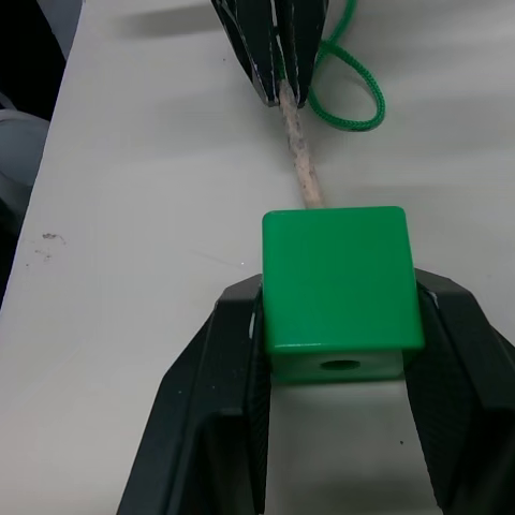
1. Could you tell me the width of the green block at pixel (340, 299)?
roughly 2.7 cm
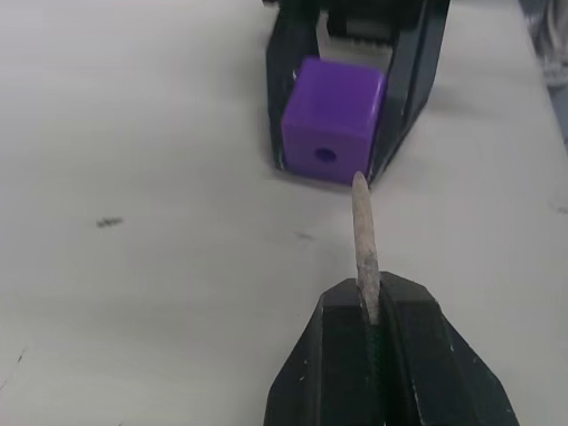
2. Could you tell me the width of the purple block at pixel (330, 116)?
roughly 2.8 cm
